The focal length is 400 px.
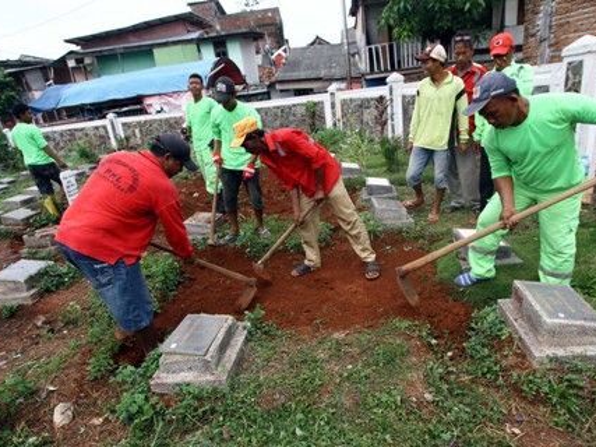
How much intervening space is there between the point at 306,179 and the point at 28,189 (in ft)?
26.9

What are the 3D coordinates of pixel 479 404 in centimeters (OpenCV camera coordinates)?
(100, 100, 219)

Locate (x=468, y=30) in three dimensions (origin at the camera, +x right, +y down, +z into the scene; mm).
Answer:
(5726, -6485, 13322)

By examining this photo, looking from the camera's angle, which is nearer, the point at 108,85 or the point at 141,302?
the point at 141,302

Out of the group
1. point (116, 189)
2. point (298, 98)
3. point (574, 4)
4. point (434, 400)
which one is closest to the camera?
point (434, 400)

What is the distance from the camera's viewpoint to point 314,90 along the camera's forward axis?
2059 centimetres

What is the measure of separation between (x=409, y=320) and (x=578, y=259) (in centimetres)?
167

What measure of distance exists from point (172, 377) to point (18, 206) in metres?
7.12

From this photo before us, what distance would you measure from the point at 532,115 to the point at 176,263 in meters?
3.56

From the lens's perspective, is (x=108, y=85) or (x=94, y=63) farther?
(x=94, y=63)

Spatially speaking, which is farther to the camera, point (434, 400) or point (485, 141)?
point (485, 141)

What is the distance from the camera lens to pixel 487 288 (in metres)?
3.21

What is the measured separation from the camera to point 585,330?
2.18 m

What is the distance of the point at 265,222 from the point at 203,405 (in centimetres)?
328

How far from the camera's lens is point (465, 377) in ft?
7.90

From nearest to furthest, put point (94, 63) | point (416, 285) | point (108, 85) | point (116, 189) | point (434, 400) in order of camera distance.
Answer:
point (434, 400) → point (116, 189) → point (416, 285) → point (108, 85) → point (94, 63)

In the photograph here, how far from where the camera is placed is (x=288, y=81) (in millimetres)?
20727

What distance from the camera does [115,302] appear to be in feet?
9.26

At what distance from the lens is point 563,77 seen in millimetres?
4732

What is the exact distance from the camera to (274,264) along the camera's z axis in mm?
4322

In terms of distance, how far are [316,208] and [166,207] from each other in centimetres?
146

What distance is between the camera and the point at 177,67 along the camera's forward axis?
1980 cm

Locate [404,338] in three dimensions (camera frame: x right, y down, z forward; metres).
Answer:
(0.75, 0.81, 2.79)
